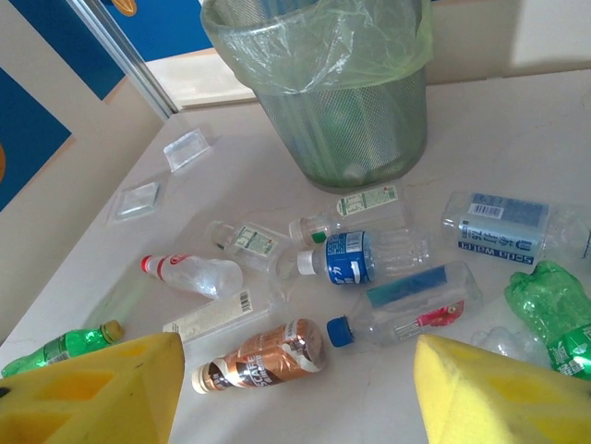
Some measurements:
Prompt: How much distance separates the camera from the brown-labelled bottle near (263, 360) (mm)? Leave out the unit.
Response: 386

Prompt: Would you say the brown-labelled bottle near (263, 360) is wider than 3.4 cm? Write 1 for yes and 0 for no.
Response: 1

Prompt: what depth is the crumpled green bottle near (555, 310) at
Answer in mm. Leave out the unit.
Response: 318

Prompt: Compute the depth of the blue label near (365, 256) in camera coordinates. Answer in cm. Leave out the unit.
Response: 41.6

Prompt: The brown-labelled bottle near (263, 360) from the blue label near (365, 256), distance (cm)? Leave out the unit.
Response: 16.0

